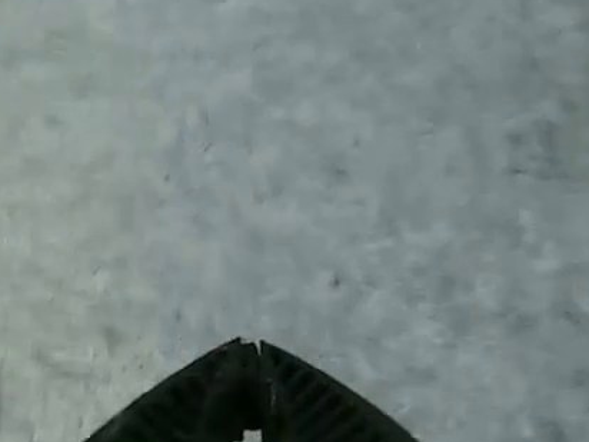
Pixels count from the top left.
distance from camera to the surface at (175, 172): 267 millimetres
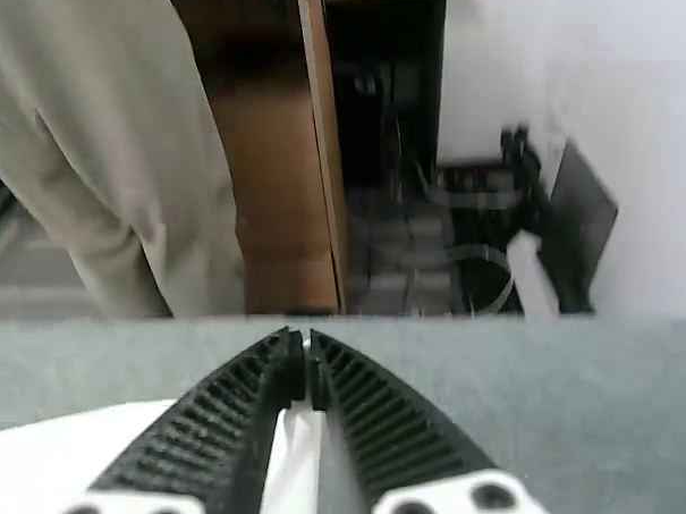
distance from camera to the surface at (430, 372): 399 millimetres
